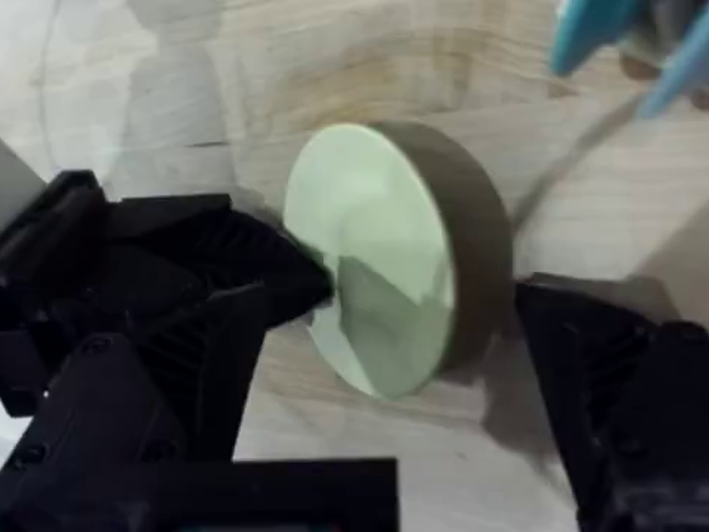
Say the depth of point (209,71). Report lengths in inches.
11.4 inches.
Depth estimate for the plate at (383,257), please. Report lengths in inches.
8.6 inches.
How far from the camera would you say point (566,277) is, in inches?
7.9 inches.
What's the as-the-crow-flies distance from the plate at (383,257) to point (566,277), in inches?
2.8 inches.
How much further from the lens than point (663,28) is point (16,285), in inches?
1.6 inches.
